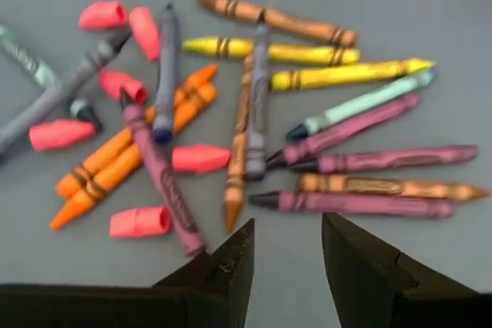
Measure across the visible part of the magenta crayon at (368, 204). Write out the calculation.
Actual size ≈ 9.2 cm
Endpoints: (249, 199), (452, 209)
Size in the image = √((452 − 249)² + (209 − 199)²) = 203 px
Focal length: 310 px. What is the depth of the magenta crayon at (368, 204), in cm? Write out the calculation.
Distance = focal length × actual size ÷ size in the image = 310 × 9.2 ÷ 203 = 14.0 cm
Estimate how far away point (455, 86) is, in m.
0.170
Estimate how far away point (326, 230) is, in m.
0.097
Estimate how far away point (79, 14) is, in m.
0.165
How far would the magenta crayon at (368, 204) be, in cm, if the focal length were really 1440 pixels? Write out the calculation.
Distance = focal length × actual size ÷ size in the image = 1440 × 9.2 ÷ 203 = 65.3 cm
